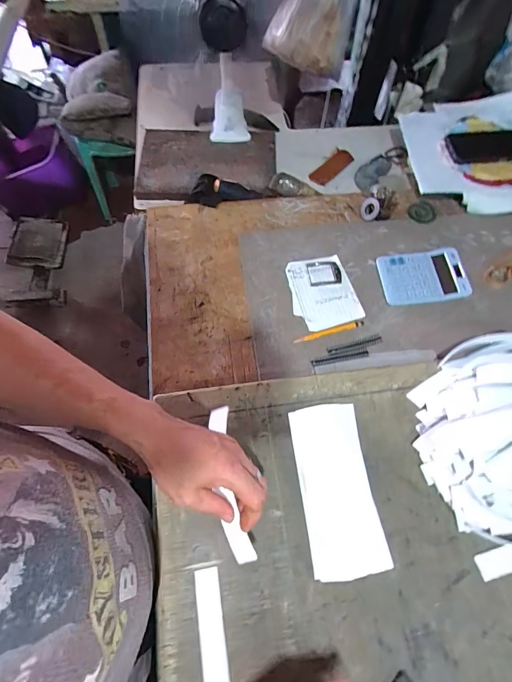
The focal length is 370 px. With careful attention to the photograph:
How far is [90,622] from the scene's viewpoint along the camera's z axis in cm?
25.1

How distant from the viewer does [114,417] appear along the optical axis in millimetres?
344

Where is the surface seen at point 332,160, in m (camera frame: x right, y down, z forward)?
(0.165, -0.390, 0.792)

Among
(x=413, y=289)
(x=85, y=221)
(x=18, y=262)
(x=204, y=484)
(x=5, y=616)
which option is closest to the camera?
(x=5, y=616)

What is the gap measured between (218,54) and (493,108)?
22.68 inches

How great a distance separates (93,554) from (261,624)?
0.774ft

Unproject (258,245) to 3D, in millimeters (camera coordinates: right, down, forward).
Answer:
(4, -168, 645)

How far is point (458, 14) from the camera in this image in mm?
822

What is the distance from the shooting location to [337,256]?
2.096 feet

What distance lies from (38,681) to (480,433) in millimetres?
452

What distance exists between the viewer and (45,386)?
33.3 cm

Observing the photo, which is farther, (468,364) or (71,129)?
(71,129)

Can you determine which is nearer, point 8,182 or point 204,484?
point 204,484

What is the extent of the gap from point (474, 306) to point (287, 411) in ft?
1.235

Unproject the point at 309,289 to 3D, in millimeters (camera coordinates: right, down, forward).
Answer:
(89, -86, 612)

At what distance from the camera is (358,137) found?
837 mm

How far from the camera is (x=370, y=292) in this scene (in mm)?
613

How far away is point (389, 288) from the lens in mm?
609

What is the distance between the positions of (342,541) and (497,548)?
7.15 inches

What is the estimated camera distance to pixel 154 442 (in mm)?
352

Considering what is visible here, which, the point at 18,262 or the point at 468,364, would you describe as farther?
the point at 18,262

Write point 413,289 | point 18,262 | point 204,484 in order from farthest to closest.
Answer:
point 18,262, point 413,289, point 204,484

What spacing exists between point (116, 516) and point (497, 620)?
16.89 inches
